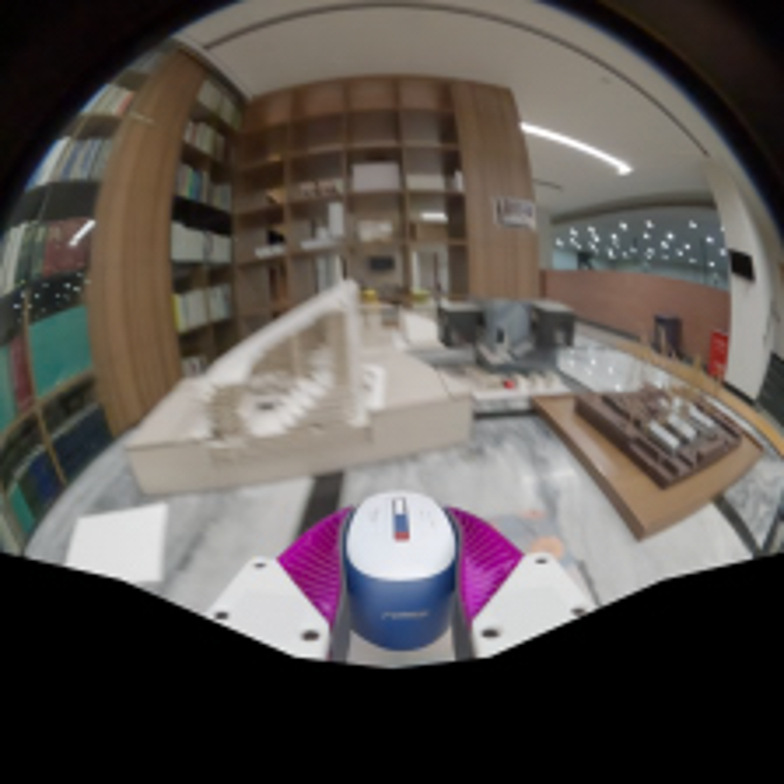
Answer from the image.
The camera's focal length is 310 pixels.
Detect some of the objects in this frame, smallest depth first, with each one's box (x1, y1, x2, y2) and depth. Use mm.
white architectural model: [130, 280, 472, 494]; 402 mm
wooden board: [452, 80, 539, 298]; 2182 mm

